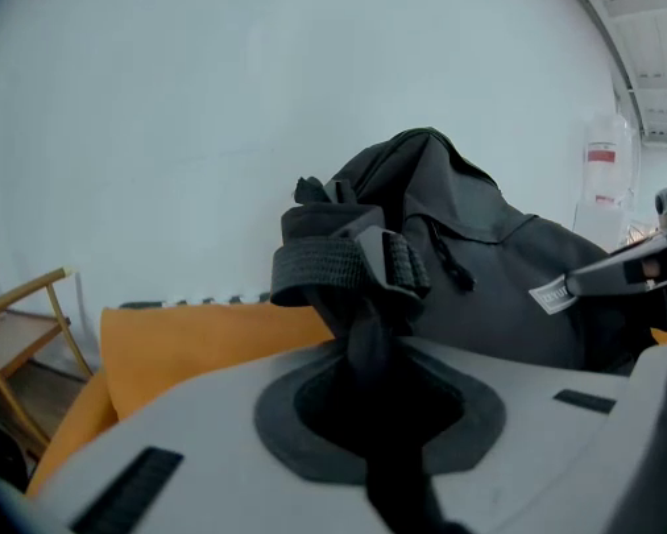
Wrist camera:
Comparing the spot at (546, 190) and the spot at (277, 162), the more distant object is the spot at (546, 190).
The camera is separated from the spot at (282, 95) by 30.6cm.
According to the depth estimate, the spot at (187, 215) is 37.3cm from the camera.
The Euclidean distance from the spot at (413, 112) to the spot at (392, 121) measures 6.1cm.
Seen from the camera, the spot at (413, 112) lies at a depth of 34.2cm.
